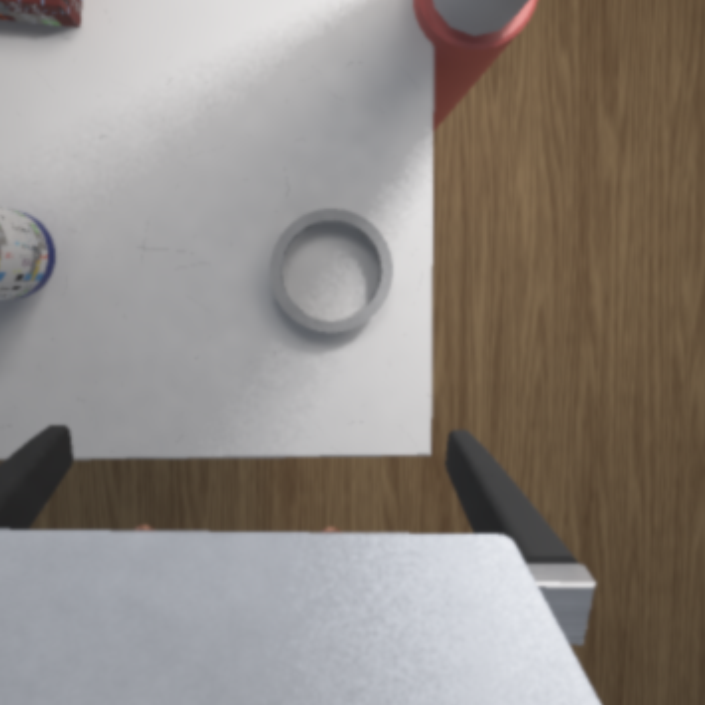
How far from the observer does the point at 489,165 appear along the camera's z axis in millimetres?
1187

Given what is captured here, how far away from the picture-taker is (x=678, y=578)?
4.357ft

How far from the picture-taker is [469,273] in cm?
121.2

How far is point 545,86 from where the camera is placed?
117.6 cm

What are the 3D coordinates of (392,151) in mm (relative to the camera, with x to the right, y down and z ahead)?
(30, -156, 455)

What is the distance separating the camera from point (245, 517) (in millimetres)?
1240

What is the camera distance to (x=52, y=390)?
1.503ft

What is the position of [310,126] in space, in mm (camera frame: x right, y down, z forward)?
(-33, -176, 448)

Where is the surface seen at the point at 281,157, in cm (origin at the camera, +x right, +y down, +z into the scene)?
(-5.6, -15.2, 44.9)

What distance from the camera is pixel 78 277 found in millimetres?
448

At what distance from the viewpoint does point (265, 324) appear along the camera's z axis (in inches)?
18.29

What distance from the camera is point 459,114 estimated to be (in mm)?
1170

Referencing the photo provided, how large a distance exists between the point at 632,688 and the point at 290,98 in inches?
56.80
